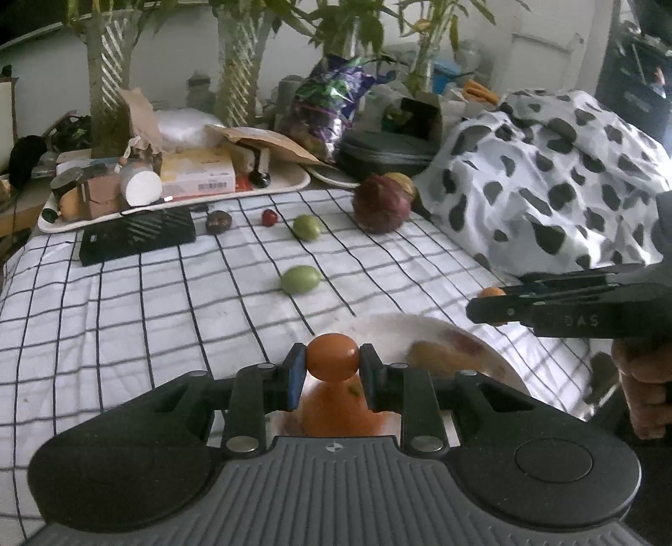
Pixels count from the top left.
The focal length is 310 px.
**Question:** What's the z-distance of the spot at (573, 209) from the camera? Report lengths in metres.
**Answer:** roughly 0.445 metres

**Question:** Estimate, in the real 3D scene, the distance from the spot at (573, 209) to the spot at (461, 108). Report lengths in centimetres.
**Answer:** roughly 31.9 centimetres

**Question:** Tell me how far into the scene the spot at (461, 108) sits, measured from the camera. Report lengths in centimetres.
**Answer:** roughly 56.7 centimetres

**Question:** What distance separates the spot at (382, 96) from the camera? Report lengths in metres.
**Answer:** roughly 0.620 metres

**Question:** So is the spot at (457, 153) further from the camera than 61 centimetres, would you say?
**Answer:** no

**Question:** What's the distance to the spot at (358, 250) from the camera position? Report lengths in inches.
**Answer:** roughly 14.6 inches

